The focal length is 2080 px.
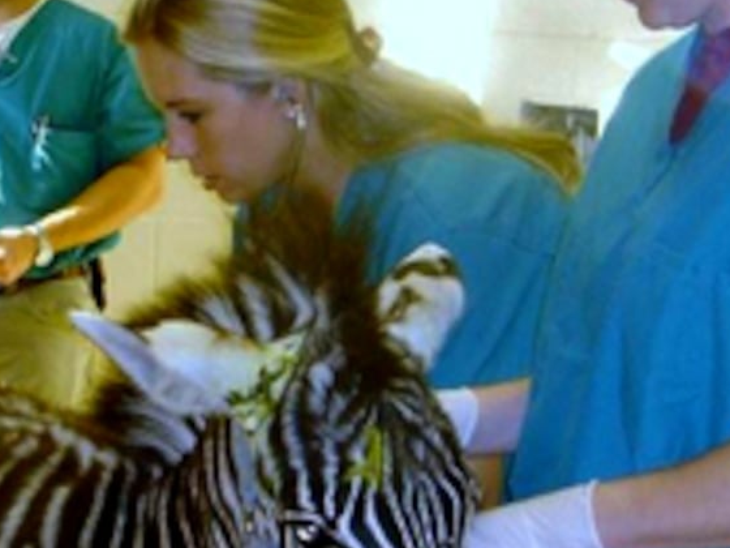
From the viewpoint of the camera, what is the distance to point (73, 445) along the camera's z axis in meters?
2.55

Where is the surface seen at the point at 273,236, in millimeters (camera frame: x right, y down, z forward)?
(-99, -39, 2246)

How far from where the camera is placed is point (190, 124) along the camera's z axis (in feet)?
8.68

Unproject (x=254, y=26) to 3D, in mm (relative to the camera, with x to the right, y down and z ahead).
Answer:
(-135, -301, 2577)

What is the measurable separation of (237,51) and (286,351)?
58 centimetres

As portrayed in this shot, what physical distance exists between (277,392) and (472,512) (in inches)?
9.4

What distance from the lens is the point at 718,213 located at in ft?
5.99

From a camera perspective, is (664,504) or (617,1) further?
(617,1)

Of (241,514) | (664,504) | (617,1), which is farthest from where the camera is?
(617,1)

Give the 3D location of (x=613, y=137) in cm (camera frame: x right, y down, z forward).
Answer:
(25, -14, 212)

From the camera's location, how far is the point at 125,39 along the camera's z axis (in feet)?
8.93

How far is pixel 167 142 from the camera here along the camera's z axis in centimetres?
275

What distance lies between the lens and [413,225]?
8.10ft

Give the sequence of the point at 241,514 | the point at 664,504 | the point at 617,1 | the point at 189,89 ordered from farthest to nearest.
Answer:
the point at 617,1 > the point at 189,89 > the point at 241,514 > the point at 664,504

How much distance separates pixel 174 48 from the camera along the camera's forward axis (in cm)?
261

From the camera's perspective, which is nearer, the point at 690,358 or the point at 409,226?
the point at 690,358

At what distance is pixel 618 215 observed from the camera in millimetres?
1998

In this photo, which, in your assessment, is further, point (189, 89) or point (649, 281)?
point (189, 89)

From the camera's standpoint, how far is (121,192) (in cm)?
451

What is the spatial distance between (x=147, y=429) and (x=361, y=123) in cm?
47

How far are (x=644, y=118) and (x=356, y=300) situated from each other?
13.6 inches

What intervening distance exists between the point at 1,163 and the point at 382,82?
2.05 metres

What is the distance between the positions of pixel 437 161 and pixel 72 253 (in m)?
2.16
